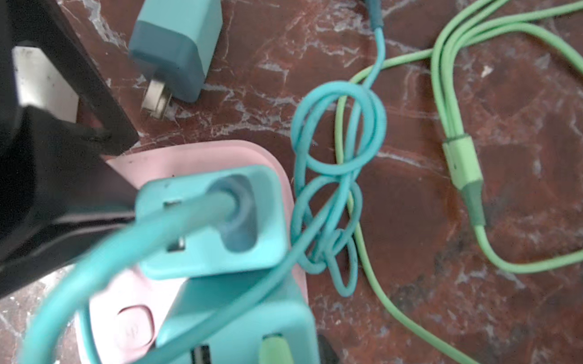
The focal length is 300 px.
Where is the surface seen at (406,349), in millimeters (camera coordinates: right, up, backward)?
(55, -77, -164)

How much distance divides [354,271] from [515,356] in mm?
86

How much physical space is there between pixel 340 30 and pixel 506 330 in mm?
164

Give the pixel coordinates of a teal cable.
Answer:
(78, 276)

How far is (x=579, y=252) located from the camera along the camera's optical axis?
0.17m

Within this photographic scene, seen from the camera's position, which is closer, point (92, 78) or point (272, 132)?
point (92, 78)

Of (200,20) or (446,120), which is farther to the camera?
(446,120)

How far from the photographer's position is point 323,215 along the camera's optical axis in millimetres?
110

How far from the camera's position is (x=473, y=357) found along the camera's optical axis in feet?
0.55

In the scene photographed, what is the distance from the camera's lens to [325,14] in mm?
169

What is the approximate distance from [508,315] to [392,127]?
0.10 metres

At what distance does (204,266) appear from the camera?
76mm

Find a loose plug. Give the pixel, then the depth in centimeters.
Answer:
(178, 25), 11.8 centimeters

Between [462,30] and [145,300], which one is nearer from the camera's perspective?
[145,300]

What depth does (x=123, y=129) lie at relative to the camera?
11.9 centimetres

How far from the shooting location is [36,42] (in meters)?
0.07

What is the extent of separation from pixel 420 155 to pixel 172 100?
0.13 metres

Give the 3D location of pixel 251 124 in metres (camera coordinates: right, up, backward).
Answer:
(-0.023, 0.029, -0.159)

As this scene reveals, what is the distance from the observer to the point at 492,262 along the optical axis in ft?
0.54

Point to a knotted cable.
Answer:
[338,196]
